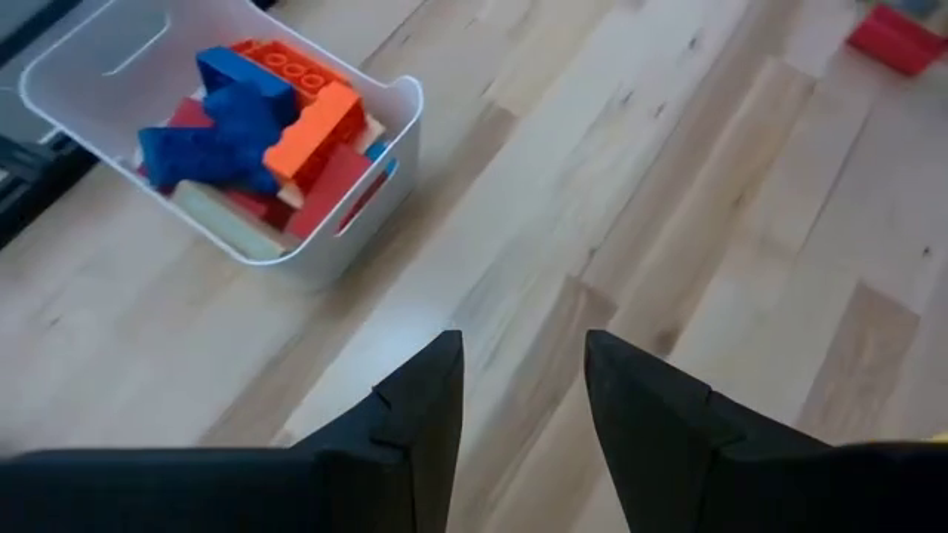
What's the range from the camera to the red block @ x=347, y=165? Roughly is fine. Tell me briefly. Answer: The red block @ x=347, y=165 appears at a camera distance of 27 cm.
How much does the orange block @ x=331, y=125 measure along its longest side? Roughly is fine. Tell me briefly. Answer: The longest measurement of the orange block @ x=331, y=125 is around 7 cm.
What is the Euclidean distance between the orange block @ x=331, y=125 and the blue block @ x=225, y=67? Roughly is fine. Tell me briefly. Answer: Straight-line distance, the orange block @ x=331, y=125 to the blue block @ x=225, y=67: 9 cm.
